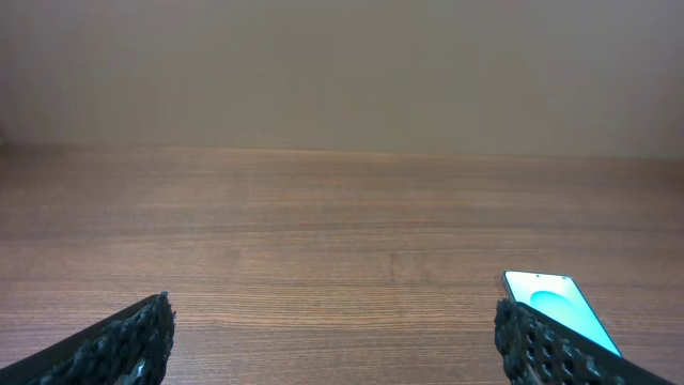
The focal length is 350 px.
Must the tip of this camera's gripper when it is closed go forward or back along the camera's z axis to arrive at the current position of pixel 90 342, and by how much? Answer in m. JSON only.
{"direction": "back", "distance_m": 0.030}

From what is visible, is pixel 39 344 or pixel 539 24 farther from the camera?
pixel 539 24

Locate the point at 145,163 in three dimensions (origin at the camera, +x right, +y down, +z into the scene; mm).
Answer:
(-319, -50, 559)

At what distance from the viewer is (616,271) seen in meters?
0.38

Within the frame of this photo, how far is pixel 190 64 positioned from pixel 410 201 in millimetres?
407

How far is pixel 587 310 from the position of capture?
31.3 centimetres

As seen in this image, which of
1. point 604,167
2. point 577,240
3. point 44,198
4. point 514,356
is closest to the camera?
point 514,356

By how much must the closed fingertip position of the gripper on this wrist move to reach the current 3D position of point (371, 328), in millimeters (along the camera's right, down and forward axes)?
(26, 82, 202)

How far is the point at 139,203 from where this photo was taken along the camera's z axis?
45.4 cm

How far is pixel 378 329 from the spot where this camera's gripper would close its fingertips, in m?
0.22

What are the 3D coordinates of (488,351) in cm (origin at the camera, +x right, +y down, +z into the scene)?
(12.0, 12.9, 28.3)

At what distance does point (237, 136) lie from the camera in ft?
2.01

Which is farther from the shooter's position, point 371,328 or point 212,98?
point 212,98

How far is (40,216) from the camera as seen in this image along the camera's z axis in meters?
0.42

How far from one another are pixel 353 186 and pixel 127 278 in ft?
1.00

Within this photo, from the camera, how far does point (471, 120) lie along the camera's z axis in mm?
613

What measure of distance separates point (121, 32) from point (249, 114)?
0.726 ft

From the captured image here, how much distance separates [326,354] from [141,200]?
0.34 meters

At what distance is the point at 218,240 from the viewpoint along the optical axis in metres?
0.40

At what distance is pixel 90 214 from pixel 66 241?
55 mm

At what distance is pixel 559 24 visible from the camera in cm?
53.7

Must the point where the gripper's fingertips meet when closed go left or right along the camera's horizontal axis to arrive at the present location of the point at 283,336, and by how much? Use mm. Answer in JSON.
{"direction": "left", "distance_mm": 48}

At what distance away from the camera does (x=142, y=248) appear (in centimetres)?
37.6

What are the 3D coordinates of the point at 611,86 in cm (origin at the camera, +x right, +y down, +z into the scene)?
(46.4, -18.5, 59.1)

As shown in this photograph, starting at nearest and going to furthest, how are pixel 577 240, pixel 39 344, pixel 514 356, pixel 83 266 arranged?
pixel 514 356 < pixel 39 344 < pixel 83 266 < pixel 577 240

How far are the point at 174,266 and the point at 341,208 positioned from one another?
0.695ft
